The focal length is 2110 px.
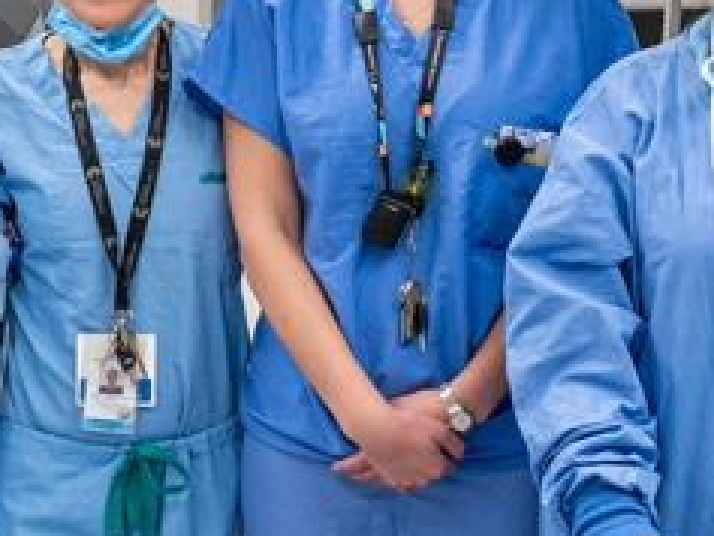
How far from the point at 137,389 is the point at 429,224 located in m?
0.35

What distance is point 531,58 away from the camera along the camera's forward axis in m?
2.22

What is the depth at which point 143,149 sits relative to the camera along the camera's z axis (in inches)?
86.2

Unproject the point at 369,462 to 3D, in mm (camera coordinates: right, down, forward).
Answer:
(12, 198, 2163)

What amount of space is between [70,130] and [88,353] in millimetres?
232

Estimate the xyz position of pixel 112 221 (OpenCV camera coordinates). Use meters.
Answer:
(-0.25, -0.05, 2.15)

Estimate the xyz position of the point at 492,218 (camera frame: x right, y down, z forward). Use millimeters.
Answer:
(138, -51, 2196)

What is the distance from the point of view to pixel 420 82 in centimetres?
220

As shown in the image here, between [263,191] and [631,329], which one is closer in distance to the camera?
[631,329]

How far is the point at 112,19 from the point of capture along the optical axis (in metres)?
2.18

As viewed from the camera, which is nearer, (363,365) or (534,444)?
(534,444)

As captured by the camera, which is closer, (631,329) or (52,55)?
(631,329)

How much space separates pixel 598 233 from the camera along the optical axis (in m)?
1.86

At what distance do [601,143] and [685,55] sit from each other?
4.9 inches

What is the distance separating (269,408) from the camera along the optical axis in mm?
2231

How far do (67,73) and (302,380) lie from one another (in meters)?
0.40

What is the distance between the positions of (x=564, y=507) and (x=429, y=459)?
0.35 metres

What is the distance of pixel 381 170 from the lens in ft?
7.18

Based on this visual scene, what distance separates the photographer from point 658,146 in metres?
1.90

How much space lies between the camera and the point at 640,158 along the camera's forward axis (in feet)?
6.23

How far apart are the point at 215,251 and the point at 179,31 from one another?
258 mm
